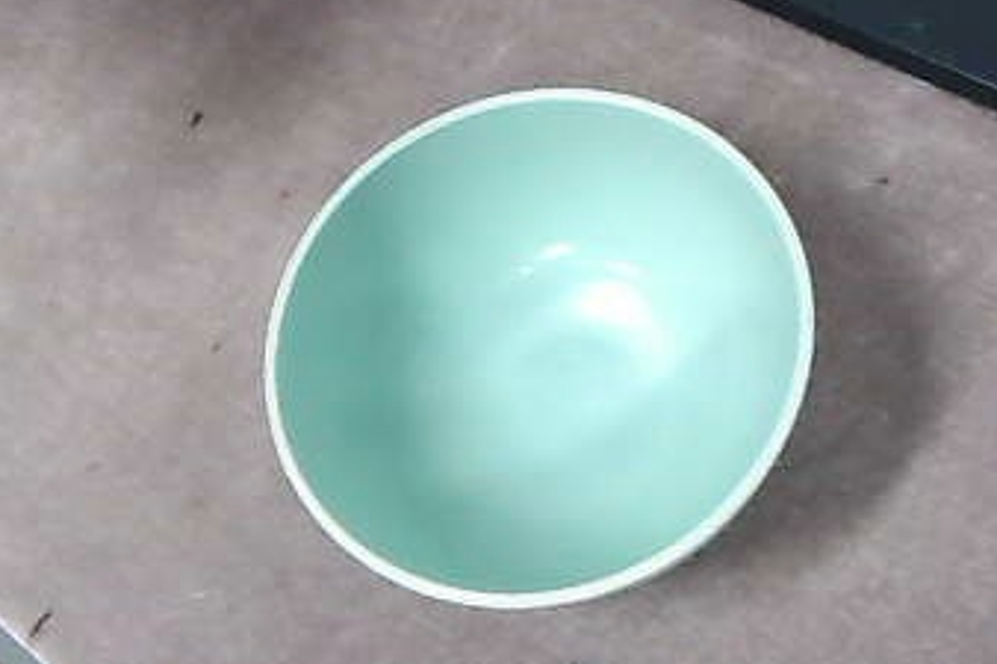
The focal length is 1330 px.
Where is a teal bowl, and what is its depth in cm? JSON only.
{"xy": [547, 352], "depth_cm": 34.0}
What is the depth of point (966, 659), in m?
0.287
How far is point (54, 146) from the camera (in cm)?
42.5
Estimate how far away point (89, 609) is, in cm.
36.6
